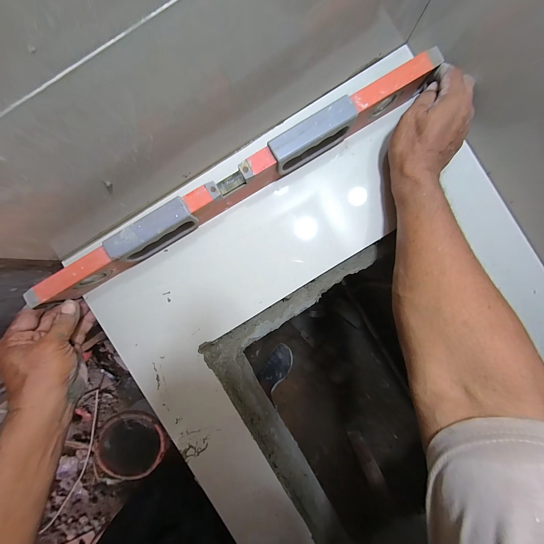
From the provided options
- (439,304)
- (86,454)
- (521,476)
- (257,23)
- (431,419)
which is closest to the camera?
(521,476)

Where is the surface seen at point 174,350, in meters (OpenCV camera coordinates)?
(-0.146, 0.118, 0.347)

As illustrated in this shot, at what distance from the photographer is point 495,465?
0.151 meters

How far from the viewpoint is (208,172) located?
342mm

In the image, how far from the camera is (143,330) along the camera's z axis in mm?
347

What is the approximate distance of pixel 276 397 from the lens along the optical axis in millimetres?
1171

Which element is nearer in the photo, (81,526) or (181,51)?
(181,51)

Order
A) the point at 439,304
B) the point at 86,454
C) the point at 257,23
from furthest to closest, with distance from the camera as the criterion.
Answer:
the point at 86,454 → the point at 257,23 → the point at 439,304

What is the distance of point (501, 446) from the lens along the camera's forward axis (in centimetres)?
15.7

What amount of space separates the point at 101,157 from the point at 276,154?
0.184m

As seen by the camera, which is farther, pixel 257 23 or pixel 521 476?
pixel 257 23

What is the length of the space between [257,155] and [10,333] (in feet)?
1.226

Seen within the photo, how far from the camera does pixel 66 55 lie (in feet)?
0.474

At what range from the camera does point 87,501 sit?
113.4 centimetres

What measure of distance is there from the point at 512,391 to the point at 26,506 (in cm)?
46.0

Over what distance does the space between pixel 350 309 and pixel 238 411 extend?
980 millimetres

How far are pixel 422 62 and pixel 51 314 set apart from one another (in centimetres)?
59.1

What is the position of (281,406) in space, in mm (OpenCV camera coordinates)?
(49, 681, 1167)

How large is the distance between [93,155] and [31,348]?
9.38 inches

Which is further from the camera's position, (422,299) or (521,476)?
(422,299)

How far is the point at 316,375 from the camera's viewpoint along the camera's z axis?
1.146 m

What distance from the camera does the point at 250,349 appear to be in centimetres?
119.8

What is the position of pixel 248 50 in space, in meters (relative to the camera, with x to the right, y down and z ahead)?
(-0.031, -0.289, 0.302)
